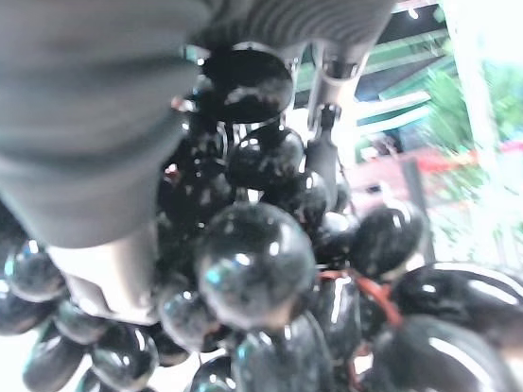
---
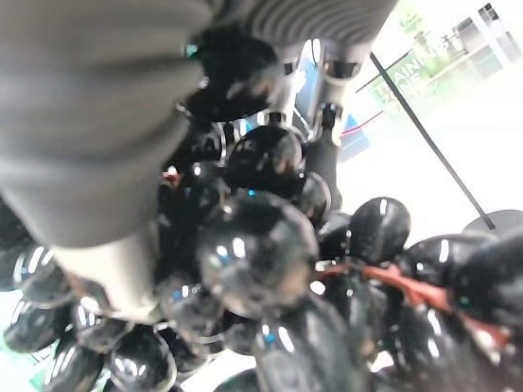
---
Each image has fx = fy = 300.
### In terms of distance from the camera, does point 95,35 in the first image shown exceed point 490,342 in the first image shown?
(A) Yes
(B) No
(B) No

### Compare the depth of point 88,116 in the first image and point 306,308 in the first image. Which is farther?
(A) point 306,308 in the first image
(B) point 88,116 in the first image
(A) point 306,308 in the first image

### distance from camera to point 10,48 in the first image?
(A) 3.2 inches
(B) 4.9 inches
(A) 3.2 inches

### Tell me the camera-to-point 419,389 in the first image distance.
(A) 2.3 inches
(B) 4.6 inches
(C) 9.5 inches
(B) 4.6 inches

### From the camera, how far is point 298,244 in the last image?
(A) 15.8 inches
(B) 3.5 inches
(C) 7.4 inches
(B) 3.5 inches

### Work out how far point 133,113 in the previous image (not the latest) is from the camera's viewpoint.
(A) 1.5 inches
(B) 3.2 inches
(B) 3.2 inches

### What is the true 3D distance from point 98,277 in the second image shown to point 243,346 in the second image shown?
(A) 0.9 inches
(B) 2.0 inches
(B) 2.0 inches

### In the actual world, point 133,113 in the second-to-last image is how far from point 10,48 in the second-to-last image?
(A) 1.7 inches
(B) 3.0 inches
(A) 1.7 inches

